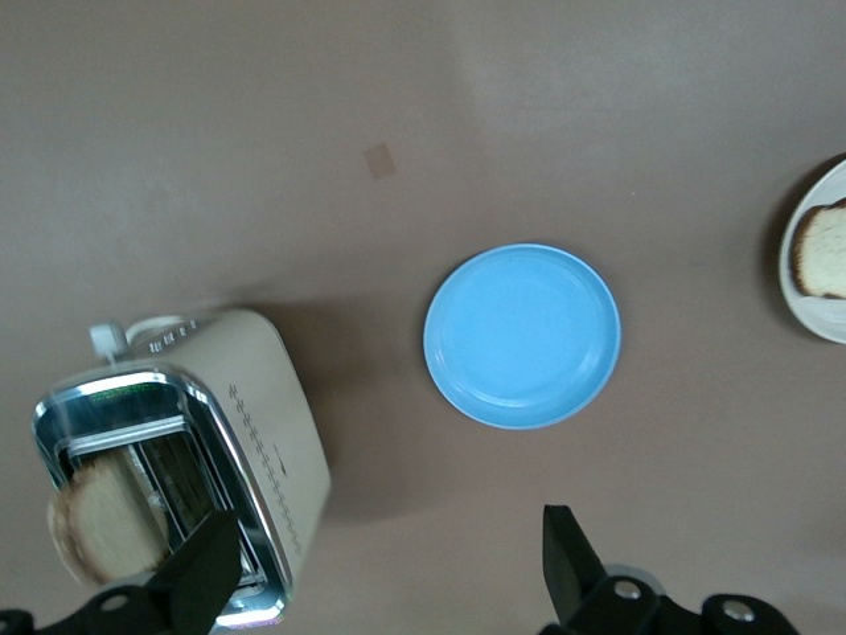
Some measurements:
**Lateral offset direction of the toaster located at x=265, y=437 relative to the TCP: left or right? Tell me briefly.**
For the toaster located at x=265, y=437, it's left.

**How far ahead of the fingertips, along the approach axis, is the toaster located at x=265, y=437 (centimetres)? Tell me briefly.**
Something like 26.9 cm.

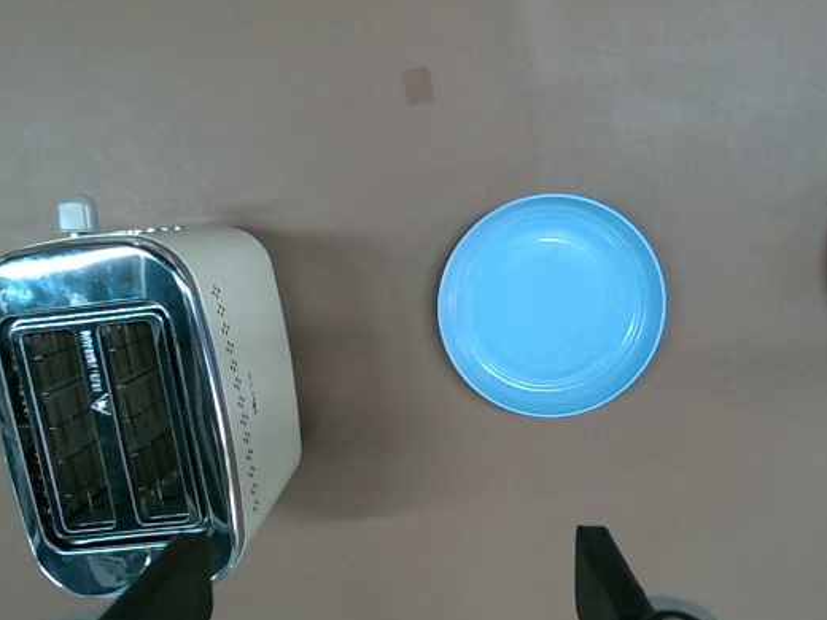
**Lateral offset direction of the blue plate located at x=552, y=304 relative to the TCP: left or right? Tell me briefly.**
For the blue plate, it's right.

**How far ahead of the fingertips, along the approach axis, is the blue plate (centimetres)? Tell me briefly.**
Something like 39.4 cm.

